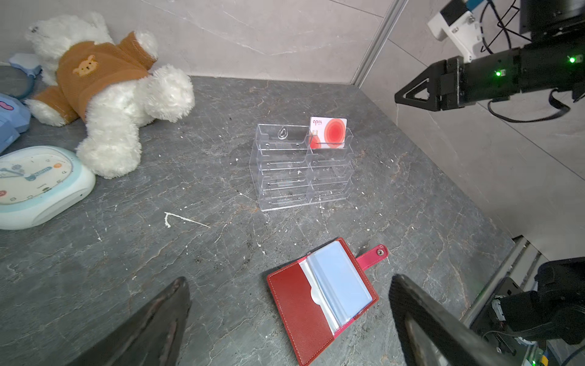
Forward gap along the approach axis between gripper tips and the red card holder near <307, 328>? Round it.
About 9 cm

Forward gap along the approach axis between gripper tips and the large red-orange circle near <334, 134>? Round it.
About 34 cm

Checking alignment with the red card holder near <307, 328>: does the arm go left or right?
Right

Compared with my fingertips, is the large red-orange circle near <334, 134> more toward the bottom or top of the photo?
Top

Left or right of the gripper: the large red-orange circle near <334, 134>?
Right

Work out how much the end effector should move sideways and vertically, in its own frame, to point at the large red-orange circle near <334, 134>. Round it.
Right by 9 cm; down by 3 cm

